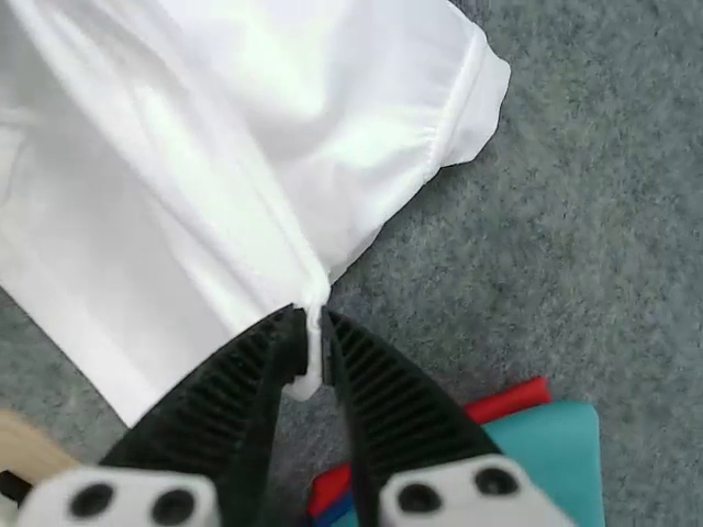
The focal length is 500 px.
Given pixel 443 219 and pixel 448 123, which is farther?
pixel 443 219

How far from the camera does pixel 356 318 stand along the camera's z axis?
0.718ft

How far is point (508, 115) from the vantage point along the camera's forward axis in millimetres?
243

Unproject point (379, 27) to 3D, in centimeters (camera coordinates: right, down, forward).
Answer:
(1.3, -9.1, 20.0)

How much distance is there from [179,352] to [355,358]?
3.91 inches

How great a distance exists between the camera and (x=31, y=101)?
0.17 metres

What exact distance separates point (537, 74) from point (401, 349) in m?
0.15

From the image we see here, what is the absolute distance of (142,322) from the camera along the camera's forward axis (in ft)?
0.61

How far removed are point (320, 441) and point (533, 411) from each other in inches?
3.56

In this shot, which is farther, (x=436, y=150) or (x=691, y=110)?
(x=691, y=110)

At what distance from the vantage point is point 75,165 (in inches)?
6.94

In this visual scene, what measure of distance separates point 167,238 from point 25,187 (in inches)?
2.03

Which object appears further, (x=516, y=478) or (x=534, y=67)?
(x=534, y=67)

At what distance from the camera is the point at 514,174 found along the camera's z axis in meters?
0.25

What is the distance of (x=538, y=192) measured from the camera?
0.824 feet

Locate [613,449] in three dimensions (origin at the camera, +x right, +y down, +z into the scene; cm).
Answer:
(14.6, 10.7, 27.5)

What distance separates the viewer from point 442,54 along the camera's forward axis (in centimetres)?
20.0

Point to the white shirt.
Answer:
(199, 144)
